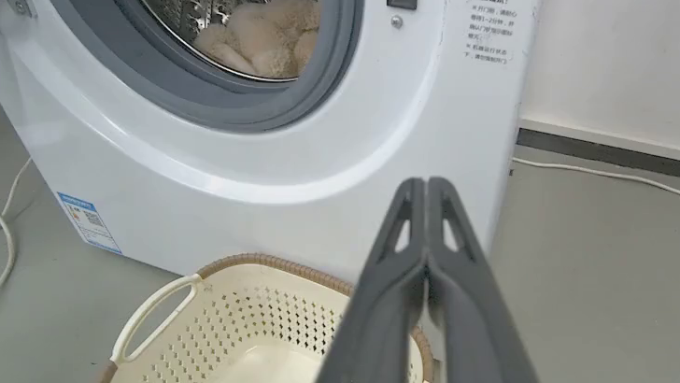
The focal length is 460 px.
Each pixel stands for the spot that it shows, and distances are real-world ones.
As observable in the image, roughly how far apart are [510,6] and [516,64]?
0.041m

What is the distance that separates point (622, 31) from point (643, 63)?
0.068 metres

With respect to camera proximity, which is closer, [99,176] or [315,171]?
[315,171]

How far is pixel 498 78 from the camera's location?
327 millimetres

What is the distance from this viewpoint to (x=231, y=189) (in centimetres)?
55.3

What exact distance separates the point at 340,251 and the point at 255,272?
0.127m

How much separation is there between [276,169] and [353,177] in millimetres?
99

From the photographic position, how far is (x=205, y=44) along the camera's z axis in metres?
0.619

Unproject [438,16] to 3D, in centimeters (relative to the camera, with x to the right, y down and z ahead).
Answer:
(7.2, -13.0, 33.6)

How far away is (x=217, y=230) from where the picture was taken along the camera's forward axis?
605 millimetres

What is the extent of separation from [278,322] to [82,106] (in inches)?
13.80

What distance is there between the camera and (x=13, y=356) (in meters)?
0.706

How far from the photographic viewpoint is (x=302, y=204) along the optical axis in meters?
0.503

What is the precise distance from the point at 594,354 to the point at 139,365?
0.575m

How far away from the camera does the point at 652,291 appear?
65.4 centimetres

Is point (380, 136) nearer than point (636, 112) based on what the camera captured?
Yes

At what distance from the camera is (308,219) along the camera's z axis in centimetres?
51.6

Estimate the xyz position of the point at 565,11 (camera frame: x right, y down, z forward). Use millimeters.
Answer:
(376, -306, 730)

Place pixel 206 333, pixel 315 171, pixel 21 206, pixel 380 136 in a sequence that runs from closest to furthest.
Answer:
pixel 380 136, pixel 315 171, pixel 206 333, pixel 21 206

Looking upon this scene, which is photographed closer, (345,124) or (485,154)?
(485,154)

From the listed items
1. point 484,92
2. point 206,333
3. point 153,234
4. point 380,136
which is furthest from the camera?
point 153,234

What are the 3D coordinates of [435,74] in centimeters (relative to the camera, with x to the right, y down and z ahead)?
(7.2, -9.0, 34.7)

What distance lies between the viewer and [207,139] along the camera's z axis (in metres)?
0.536
